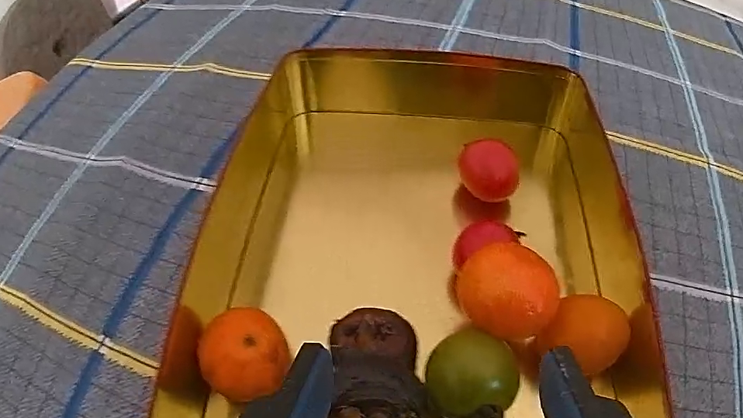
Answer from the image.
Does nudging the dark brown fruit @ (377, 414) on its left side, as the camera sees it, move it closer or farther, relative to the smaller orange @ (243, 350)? farther
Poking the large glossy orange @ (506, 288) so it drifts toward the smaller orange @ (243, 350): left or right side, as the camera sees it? right
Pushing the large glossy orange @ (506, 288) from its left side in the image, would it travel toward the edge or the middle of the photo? the edge
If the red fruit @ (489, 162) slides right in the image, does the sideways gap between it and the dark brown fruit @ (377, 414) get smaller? no
